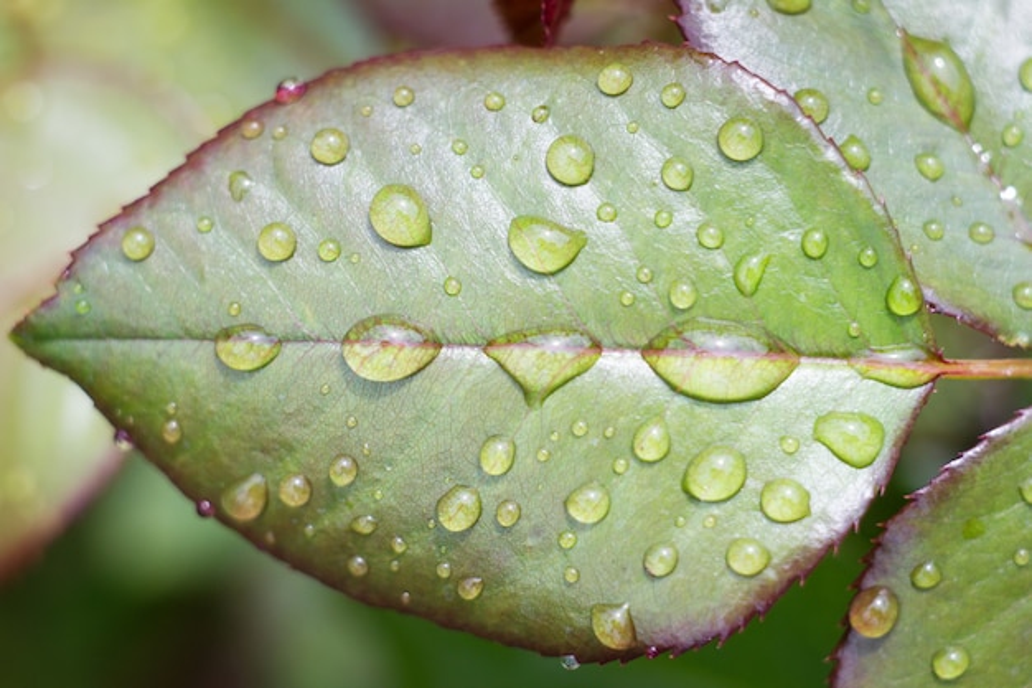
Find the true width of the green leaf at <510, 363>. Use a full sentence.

The physical width of the green leaf at <510, 363> comes out to 3.0 cm.

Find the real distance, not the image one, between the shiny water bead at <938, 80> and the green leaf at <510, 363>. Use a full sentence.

In the real scene, the shiny water bead at <938, 80> and the green leaf at <510, 363> are separated by 2.9 cm, point to point.

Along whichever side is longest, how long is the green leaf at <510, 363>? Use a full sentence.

Measured along its longest side, the green leaf at <510, 363> is about 4.7 cm.

